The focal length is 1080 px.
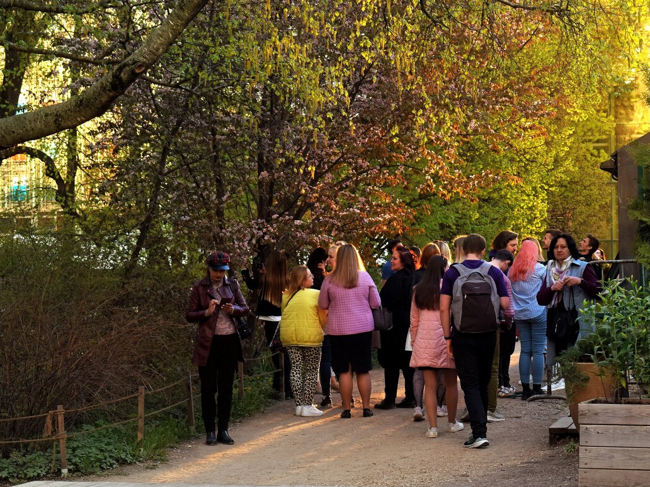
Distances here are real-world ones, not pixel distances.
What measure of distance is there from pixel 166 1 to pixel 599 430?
27.1 ft

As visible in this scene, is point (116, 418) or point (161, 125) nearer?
point (116, 418)

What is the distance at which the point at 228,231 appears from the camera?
597 inches

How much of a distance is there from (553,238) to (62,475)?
22.3ft

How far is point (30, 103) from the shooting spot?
22313 millimetres

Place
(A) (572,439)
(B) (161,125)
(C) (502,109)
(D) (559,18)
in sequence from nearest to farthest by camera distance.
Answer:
(A) (572,439) < (D) (559,18) < (B) (161,125) < (C) (502,109)

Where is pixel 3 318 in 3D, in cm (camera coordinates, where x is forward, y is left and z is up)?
(1064, 317, -74)

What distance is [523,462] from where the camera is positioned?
9.46 meters

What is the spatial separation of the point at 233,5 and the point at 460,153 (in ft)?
43.9

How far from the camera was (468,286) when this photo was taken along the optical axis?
1040 centimetres

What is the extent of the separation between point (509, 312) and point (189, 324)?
483 cm

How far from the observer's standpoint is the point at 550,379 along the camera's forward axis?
13557mm

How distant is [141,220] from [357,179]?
4473mm

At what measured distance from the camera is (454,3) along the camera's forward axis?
506 inches

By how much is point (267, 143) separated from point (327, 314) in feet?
11.2

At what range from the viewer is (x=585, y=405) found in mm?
7986

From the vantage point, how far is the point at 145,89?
49.6ft

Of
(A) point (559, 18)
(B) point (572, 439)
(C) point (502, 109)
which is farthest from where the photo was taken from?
(C) point (502, 109)

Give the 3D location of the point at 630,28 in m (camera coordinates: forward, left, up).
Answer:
(11.24, -3.20, 2.25)

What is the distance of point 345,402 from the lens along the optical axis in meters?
12.8

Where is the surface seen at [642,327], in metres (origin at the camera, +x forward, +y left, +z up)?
(8.40, -2.48, -0.66)

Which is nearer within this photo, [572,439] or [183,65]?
[572,439]

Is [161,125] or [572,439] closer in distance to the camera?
[572,439]
